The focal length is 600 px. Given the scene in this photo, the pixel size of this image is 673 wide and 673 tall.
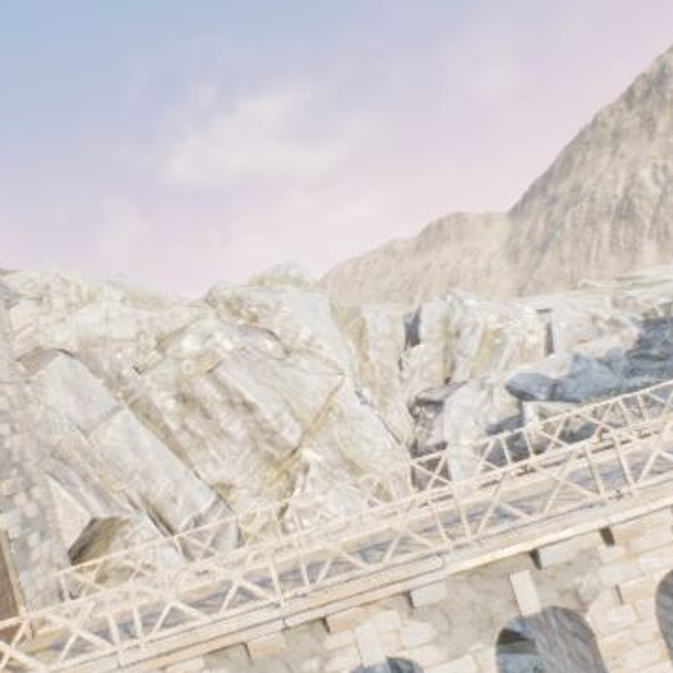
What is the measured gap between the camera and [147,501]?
21413 millimetres

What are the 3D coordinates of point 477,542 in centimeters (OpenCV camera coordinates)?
(253, 382, 1118)

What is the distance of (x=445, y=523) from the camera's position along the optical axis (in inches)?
521

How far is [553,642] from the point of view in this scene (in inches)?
530

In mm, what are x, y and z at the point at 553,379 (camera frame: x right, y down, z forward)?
(10147, 2161, 29614)

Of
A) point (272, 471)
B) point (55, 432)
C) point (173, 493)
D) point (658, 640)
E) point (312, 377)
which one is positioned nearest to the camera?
point (658, 640)

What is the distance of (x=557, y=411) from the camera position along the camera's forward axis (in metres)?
24.1

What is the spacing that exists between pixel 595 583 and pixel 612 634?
0.90m

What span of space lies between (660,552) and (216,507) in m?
16.6

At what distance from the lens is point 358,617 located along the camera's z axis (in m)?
10.5

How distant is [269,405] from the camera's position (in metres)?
27.5

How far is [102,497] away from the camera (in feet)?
64.3

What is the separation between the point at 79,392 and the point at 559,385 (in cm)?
2138

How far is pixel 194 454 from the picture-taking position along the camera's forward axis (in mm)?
25571

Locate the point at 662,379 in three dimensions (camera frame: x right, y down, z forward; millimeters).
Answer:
(13472, 1915, 26571)

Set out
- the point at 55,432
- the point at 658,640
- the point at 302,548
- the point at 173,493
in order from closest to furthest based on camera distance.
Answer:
1. the point at 658,640
2. the point at 302,548
3. the point at 55,432
4. the point at 173,493

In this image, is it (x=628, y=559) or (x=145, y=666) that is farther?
(x=628, y=559)

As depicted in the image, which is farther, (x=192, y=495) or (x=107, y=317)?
(x=107, y=317)

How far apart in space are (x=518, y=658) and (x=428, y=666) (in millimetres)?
11740

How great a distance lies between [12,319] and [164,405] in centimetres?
737

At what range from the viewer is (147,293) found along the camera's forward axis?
110ft

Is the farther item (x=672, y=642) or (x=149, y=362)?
(x=149, y=362)

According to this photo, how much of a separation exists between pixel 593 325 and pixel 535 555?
2734 centimetres
